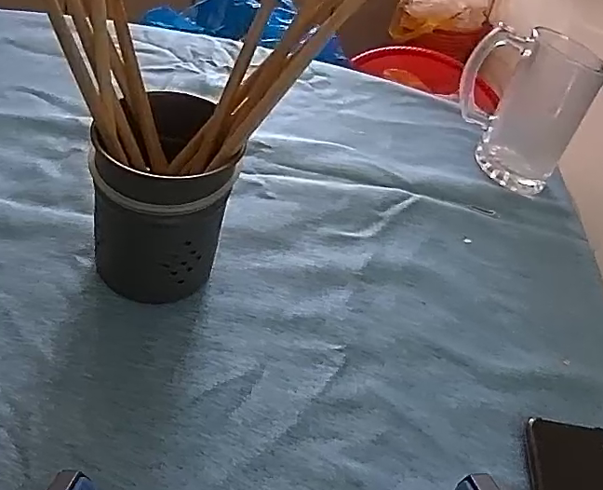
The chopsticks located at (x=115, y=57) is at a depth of 27.6cm.
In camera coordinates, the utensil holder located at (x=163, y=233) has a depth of 28.9cm.
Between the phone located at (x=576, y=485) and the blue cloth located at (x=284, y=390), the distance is 19.3cm.
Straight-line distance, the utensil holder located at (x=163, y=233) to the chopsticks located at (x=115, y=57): 9.7cm.
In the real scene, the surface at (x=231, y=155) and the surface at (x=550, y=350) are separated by 27.1cm, point to point.
